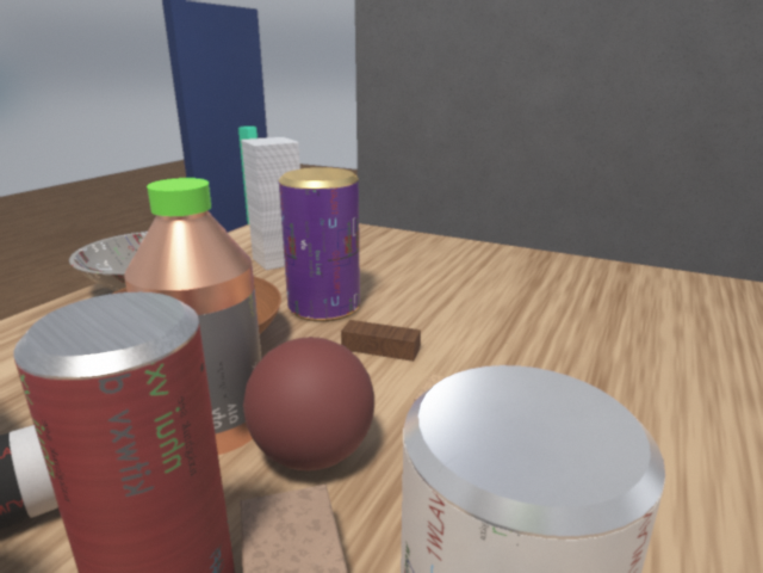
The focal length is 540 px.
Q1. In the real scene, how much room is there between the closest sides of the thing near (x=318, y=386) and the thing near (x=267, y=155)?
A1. 269 mm

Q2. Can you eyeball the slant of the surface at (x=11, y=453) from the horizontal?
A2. 24°

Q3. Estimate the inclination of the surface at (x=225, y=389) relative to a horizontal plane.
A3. 90°

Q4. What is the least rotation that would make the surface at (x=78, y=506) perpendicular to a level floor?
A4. 0°

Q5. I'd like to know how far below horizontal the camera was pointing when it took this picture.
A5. 23°

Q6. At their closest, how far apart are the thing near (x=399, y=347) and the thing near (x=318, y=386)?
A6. 83 mm

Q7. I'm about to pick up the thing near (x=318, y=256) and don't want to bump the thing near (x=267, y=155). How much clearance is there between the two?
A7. 84 mm

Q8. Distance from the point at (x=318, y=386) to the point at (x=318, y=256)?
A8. 191 mm

